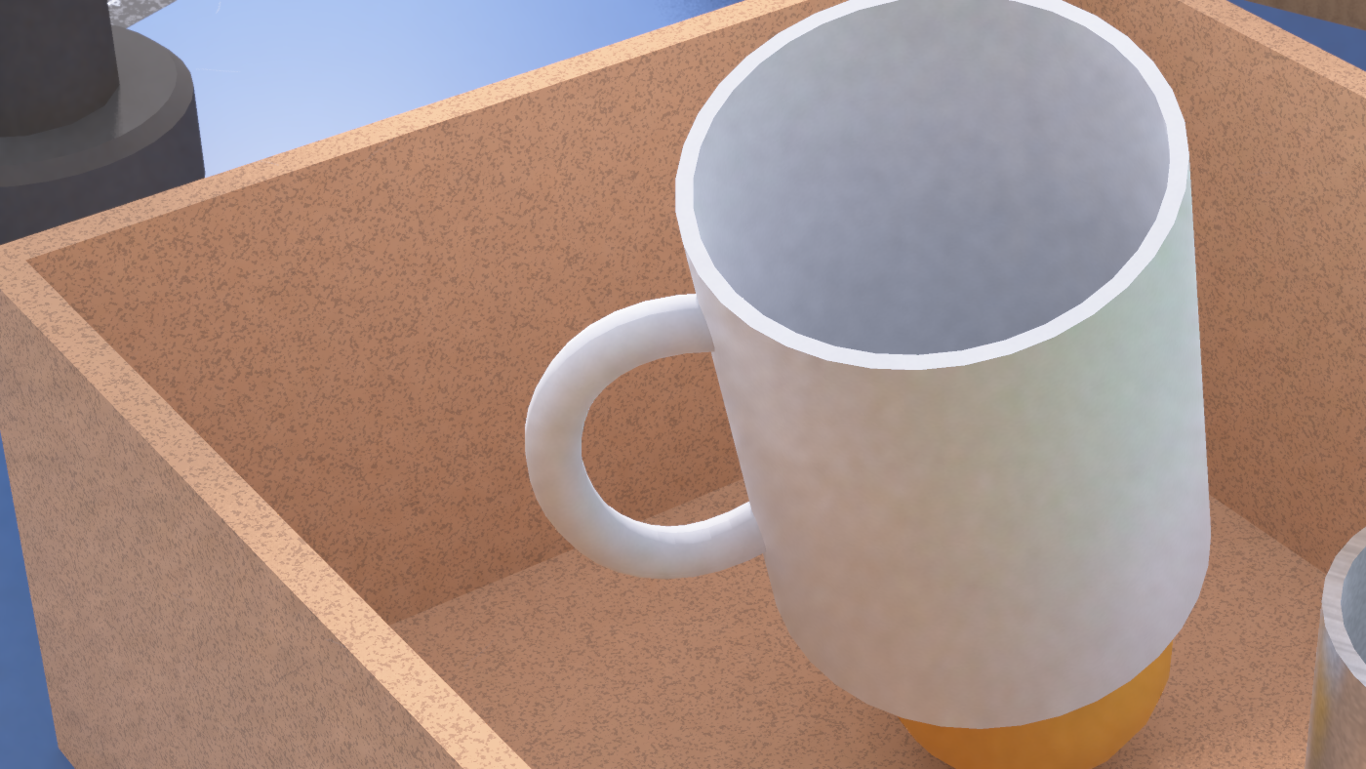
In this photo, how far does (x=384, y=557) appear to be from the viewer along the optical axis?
66.3 cm

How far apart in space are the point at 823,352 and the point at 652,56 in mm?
170

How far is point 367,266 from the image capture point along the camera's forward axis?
24.61 inches

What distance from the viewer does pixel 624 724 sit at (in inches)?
25.26

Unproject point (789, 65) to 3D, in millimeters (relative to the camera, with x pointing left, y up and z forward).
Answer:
(-19, 55, 535)

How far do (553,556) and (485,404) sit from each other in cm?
4.9

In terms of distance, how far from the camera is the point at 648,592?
68.0cm

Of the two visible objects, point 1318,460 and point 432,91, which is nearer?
point 1318,460

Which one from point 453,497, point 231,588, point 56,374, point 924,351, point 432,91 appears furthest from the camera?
point 432,91

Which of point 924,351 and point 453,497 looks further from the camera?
point 453,497

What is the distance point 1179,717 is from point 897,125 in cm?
15.5

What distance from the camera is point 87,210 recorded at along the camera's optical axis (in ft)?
2.614

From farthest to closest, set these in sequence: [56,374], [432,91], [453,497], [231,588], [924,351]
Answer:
[432,91], [453,497], [924,351], [56,374], [231,588]

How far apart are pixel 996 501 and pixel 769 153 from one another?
78 mm

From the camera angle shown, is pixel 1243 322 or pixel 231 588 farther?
pixel 1243 322

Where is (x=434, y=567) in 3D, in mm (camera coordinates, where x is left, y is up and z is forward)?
(54, -40, 673)

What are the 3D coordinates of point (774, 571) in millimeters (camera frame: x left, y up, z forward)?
(-17, -35, 568)

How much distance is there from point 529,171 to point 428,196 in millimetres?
24

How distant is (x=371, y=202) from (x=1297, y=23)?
0.386 m

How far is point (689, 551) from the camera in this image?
1.853ft

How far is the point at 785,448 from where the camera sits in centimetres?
51.7

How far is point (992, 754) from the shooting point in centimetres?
59.6

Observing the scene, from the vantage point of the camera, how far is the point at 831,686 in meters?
0.650
